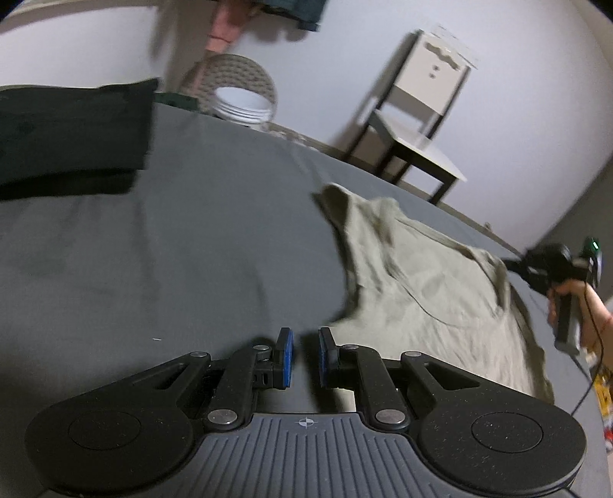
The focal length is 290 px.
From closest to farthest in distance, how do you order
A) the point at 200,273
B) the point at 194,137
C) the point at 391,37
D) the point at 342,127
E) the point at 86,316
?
the point at 86,316 < the point at 200,273 < the point at 194,137 < the point at 391,37 < the point at 342,127

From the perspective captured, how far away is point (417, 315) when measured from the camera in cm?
24.0

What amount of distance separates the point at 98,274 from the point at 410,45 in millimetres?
1508

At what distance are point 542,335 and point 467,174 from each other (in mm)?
1548

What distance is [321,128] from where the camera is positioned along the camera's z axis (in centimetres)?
140.6

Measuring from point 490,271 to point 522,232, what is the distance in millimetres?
2285

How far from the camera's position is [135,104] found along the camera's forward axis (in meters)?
0.181

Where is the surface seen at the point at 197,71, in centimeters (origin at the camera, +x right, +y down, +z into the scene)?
(-46.6, -84.7, 97.9)

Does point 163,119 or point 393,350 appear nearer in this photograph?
point 393,350

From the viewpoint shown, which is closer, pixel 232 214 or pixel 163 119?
pixel 232 214

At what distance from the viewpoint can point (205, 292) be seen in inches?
6.45

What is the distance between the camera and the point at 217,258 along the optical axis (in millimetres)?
185

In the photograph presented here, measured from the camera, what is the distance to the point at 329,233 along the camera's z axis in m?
0.260

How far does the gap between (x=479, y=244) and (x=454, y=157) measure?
4.533 ft

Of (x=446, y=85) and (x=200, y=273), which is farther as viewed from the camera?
(x=446, y=85)

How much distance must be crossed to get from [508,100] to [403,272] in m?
1.739

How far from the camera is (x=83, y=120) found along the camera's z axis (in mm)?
153

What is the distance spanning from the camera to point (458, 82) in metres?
1.099

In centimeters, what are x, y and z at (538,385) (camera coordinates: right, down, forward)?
(31.4, 16.0, 26.4)

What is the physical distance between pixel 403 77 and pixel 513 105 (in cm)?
79.7

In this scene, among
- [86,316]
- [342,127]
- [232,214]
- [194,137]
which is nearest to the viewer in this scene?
[86,316]

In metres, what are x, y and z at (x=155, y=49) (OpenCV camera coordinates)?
(-0.601, -0.870, 0.794)

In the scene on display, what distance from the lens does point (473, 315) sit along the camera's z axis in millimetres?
285
